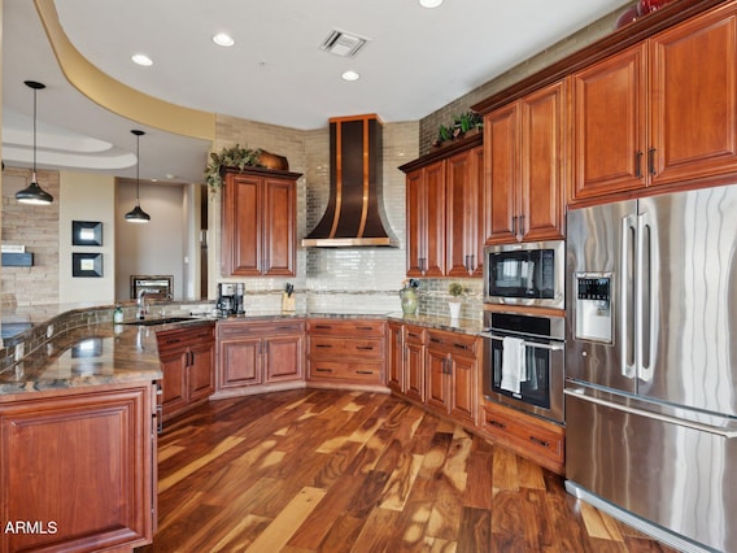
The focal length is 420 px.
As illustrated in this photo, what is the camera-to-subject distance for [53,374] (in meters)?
1.89

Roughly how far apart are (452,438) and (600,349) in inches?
59.3

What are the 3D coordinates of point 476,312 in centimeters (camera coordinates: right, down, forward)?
(108, 36, 419)

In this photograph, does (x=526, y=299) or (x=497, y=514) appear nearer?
(x=497, y=514)

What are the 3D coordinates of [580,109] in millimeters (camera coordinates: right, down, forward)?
(1303, -1023, 2566)

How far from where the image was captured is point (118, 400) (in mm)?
1908

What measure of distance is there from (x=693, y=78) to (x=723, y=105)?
215mm

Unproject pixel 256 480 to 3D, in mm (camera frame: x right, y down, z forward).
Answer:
(-709, 1295, 2702)

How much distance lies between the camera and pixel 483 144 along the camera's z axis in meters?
3.47

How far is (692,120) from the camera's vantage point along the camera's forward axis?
203cm

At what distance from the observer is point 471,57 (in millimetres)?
3654

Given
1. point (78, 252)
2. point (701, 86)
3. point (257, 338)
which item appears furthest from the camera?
point (78, 252)

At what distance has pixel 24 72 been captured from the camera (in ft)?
11.3

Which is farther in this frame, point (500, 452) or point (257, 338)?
point (257, 338)

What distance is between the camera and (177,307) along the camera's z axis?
4.69 meters

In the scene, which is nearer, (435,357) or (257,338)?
(435,357)

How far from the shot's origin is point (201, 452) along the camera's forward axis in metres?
3.16

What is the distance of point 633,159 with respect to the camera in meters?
2.27

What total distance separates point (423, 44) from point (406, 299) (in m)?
2.45

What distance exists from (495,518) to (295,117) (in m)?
4.60

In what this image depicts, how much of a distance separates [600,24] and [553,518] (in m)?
3.36

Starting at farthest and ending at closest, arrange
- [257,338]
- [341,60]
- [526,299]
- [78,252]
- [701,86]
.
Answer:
1. [78,252]
2. [257,338]
3. [341,60]
4. [526,299]
5. [701,86]

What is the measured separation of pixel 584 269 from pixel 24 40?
13.2ft
